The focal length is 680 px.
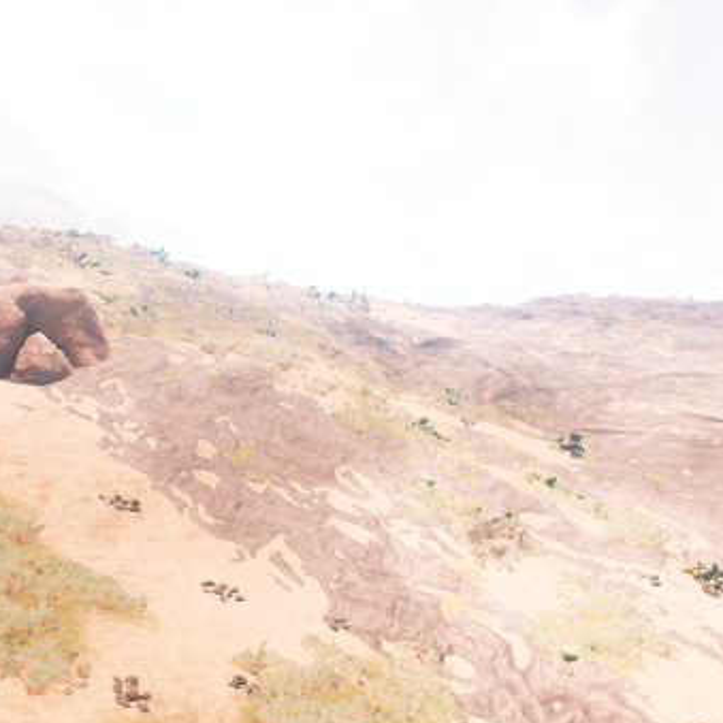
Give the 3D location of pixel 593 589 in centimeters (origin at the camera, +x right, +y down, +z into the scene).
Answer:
(399, 404, 1282)

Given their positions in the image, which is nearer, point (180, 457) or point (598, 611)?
point (598, 611)

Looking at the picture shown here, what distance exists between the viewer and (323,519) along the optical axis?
12659 millimetres

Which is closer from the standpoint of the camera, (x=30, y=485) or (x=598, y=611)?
(x=30, y=485)

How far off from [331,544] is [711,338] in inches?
999

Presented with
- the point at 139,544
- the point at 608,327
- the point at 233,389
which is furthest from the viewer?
the point at 608,327

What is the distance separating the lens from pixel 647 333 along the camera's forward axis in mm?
32969

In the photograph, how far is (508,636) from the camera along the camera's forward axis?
10497 millimetres

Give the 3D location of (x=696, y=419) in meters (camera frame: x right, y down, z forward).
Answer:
(10.17, 1.80, 22.94)

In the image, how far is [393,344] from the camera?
2867 cm

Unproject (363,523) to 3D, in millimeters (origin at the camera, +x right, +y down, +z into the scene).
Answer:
(-41, 3028, 12878)

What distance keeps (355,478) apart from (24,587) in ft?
26.7

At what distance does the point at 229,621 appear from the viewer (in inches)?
359

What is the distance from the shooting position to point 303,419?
625 inches

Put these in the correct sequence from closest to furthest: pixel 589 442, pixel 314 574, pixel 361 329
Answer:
pixel 314 574, pixel 589 442, pixel 361 329

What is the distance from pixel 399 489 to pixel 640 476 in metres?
7.32

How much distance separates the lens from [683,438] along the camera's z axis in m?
21.2

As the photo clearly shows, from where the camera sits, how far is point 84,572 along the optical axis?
27.3ft

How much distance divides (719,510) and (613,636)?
24.1 feet

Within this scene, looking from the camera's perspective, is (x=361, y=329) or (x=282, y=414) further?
(x=361, y=329)

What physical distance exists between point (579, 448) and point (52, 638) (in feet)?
53.3

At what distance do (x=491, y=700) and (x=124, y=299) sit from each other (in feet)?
57.3

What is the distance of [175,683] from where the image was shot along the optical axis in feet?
22.8
